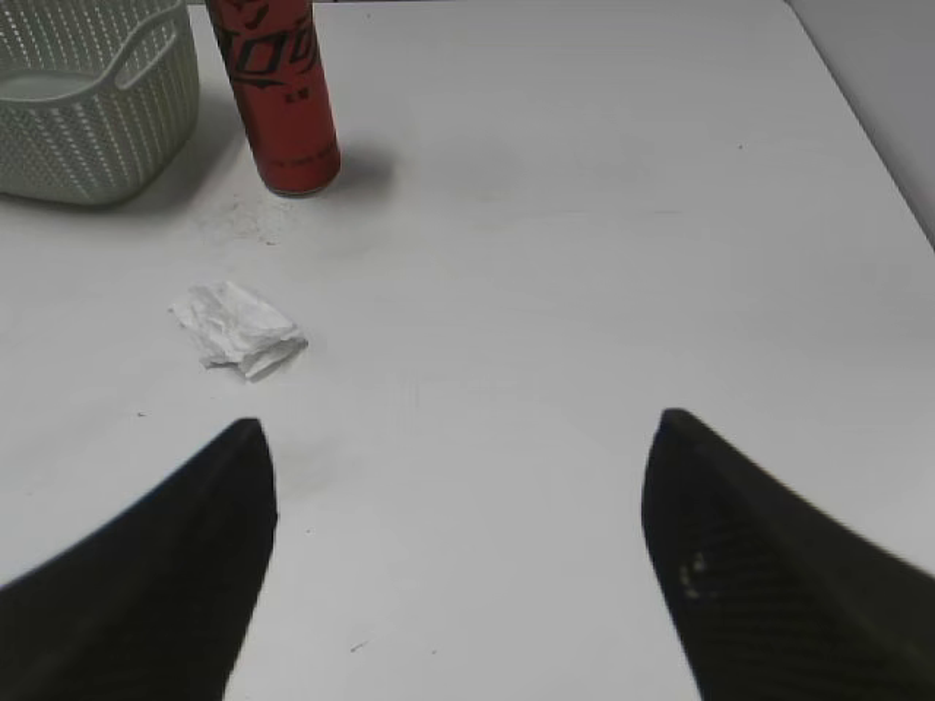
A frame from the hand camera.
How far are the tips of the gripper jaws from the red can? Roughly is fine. 0.34 metres
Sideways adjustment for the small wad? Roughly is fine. left by 0.12 metres
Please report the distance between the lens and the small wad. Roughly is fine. 0.38 metres
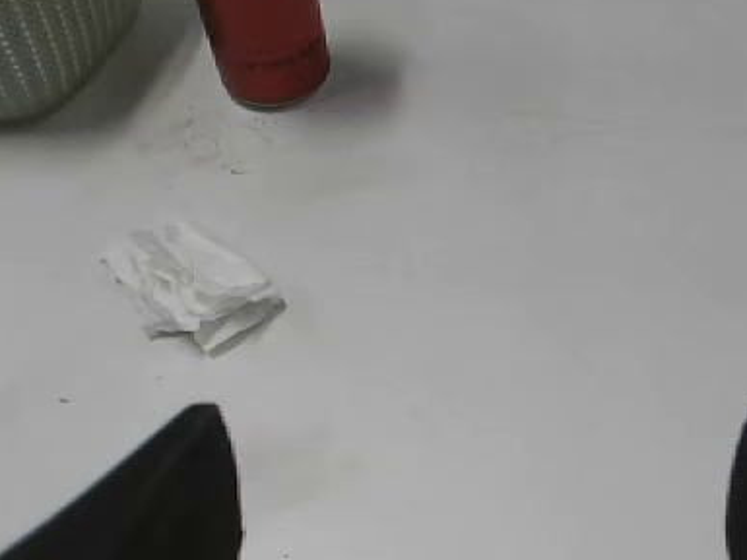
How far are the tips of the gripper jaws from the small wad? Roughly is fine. 0.29 metres
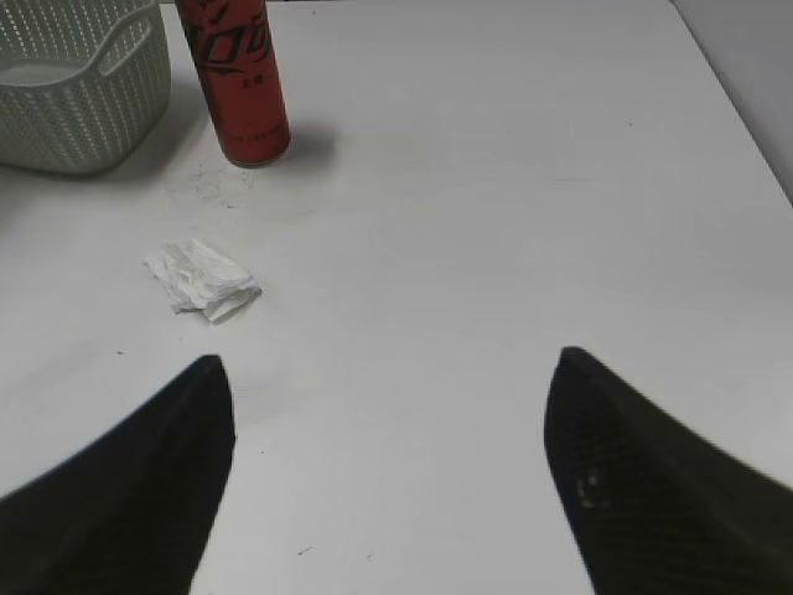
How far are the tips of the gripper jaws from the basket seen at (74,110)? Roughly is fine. 0.37 metres
